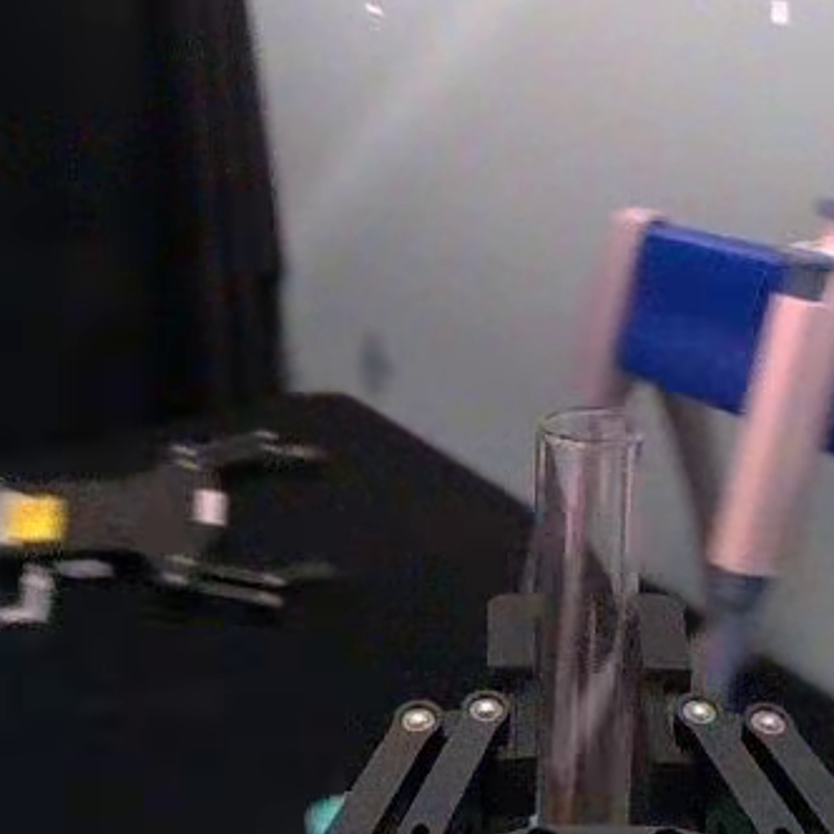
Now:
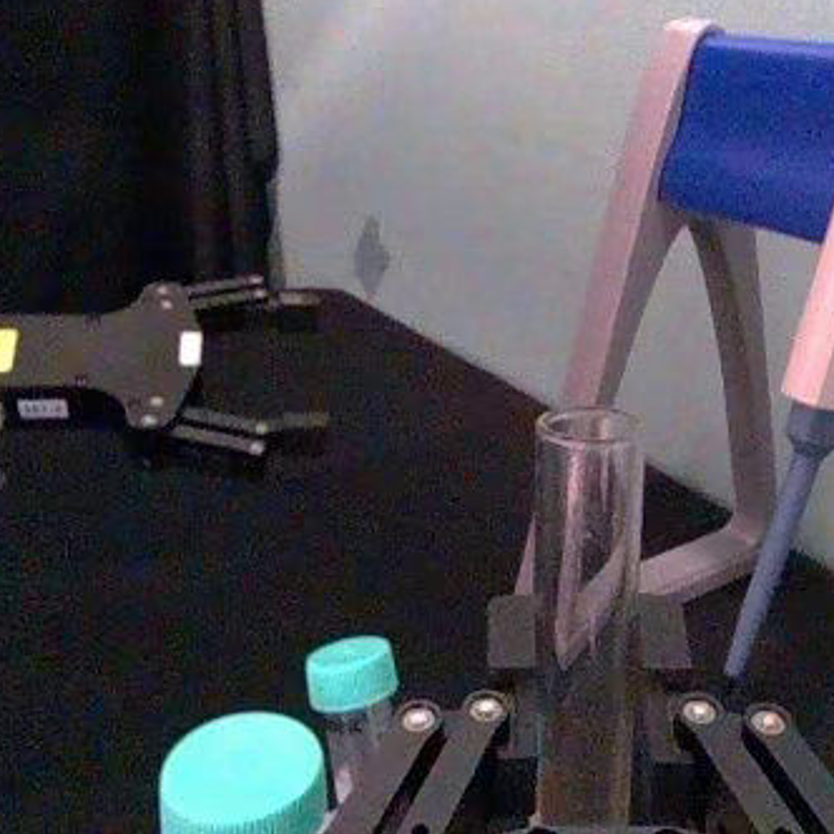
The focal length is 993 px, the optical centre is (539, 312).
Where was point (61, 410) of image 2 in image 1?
[97, 569]
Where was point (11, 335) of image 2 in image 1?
[53, 503]
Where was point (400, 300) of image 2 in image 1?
[402, 407]
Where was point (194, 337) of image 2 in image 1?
[213, 496]
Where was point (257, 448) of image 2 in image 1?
[274, 600]
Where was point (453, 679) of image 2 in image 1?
hidden
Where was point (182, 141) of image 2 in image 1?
[194, 267]
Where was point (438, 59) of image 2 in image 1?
[429, 198]
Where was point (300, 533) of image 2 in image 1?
[312, 659]
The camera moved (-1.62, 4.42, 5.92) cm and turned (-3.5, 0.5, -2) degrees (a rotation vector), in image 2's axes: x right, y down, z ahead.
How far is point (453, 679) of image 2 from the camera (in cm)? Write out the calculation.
In image 1: hidden, so can't triangulate
Depth by eye: about 41.9 cm
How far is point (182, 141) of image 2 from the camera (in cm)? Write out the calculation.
In image 1: (194, 267)
Lens distortion: small
Corrected for the turn = (194, 267) rotated by (3.5, -0.5, 2) degrees = (185, 193)
Parallax in y = 193 - 141 = 52 px
Pixels from centre = 193 - 312 = -119 px
Depth = (focal length * move down - pixels from centre * move ahead) / parallax = (993 * 4.42 - (-119) * 5.92) / 52 = (4389.06 - (-704.48)) / 52 = 5093.54 / 52 = 98.0 cm
